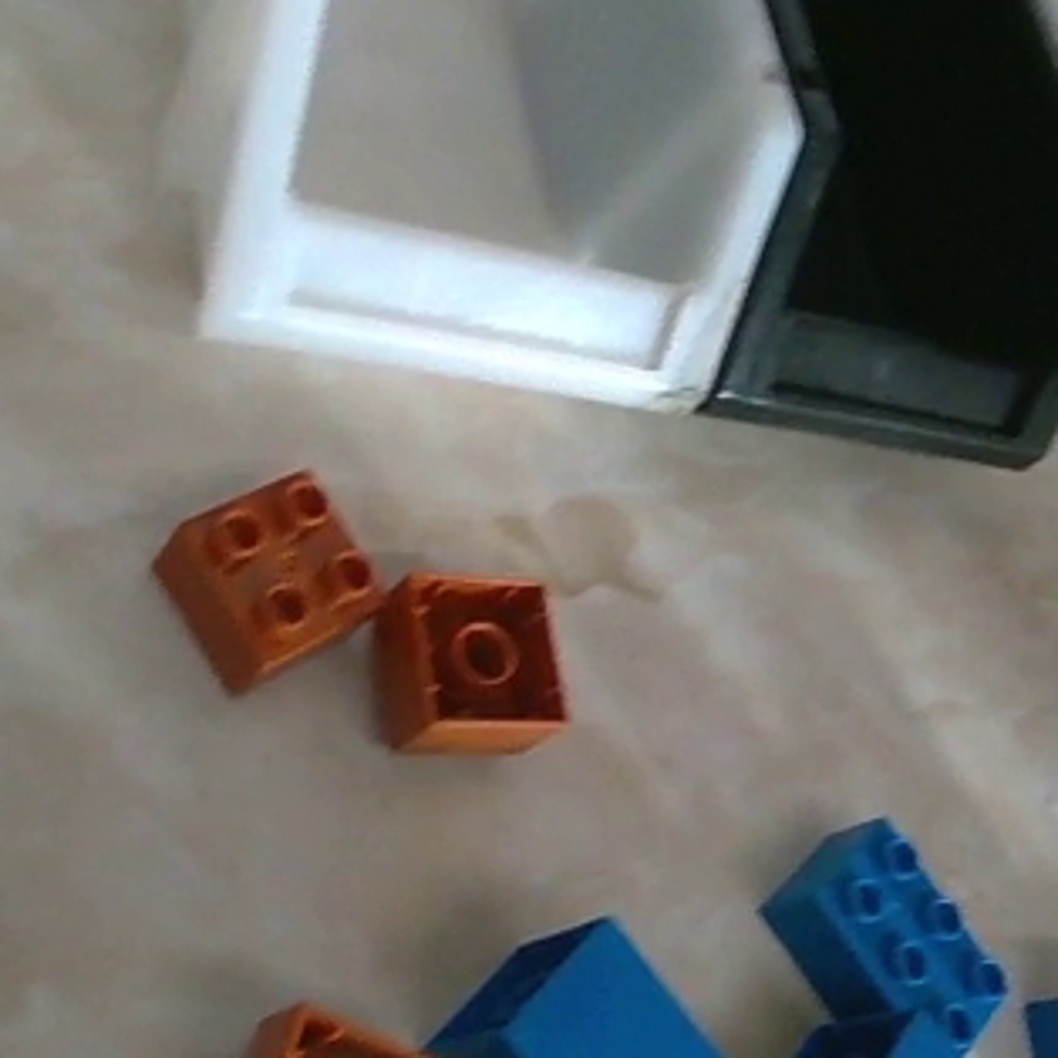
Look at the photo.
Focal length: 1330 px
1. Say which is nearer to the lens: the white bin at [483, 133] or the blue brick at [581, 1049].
blue brick
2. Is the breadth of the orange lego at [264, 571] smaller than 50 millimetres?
yes
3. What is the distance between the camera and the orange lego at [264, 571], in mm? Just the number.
248
